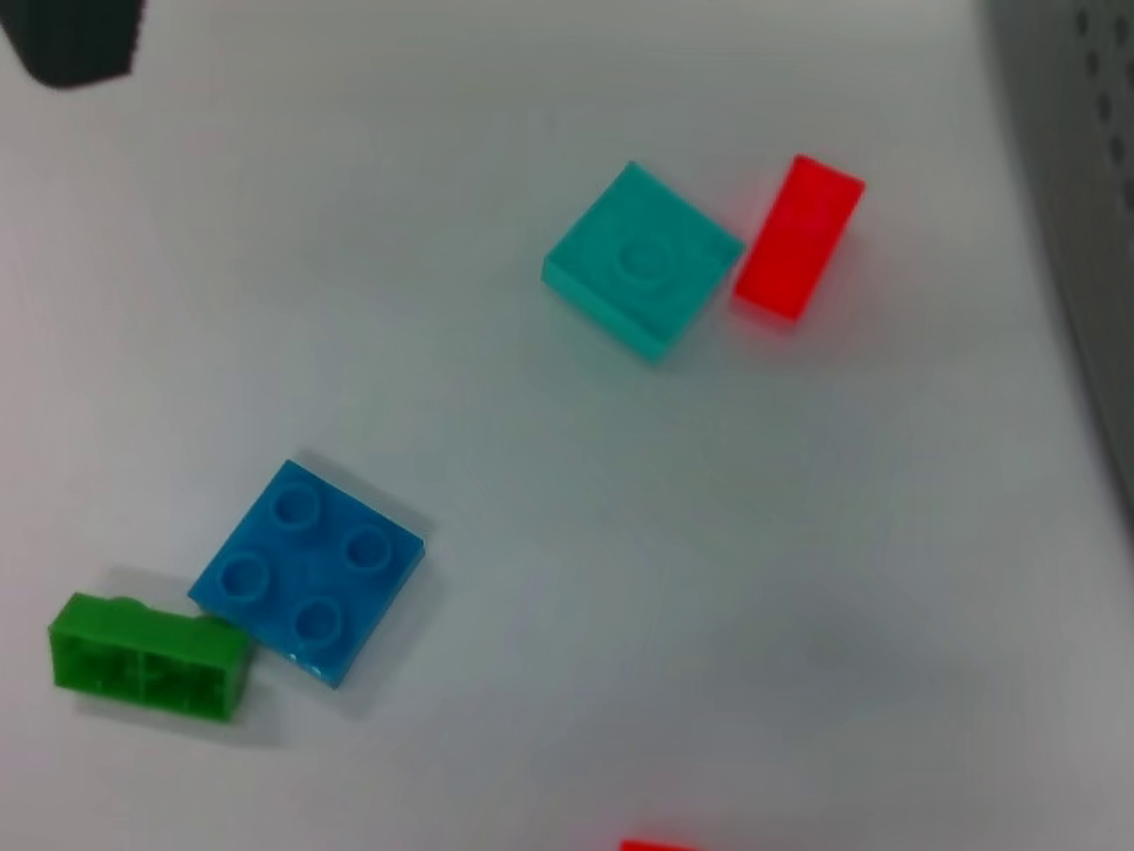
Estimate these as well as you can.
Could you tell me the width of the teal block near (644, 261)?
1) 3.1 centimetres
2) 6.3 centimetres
1)
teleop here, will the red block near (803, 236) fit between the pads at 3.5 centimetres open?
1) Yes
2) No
1)
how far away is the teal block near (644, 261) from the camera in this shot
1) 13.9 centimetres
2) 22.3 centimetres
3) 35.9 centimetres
2)
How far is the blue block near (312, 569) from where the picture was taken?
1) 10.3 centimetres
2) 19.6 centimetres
2)
